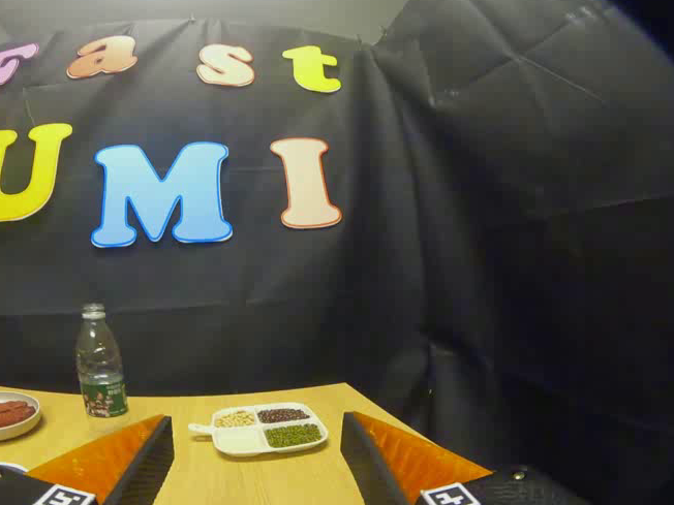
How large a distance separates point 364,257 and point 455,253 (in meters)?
0.26

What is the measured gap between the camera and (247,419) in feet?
1.33

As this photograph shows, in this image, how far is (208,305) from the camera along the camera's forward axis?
0.74m

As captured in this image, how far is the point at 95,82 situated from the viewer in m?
0.70

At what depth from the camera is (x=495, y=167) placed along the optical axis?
2.635 feet

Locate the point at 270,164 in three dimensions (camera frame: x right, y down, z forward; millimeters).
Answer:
(-170, -276, 880)

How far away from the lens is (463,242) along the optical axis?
89.2 cm

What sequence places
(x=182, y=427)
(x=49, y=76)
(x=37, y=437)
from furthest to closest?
(x=49, y=76) > (x=182, y=427) > (x=37, y=437)

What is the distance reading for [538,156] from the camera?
0.69m

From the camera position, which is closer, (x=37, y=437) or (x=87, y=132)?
(x=37, y=437)

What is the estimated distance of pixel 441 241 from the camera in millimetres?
937

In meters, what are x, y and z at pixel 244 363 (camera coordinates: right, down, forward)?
(-0.215, 0.304, 0.751)

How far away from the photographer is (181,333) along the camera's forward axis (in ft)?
2.29

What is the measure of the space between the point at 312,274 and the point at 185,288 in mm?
322

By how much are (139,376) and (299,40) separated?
1.35 m

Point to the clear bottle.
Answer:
[100,363]

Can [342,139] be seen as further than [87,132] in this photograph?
Yes

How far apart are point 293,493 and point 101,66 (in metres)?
1.26
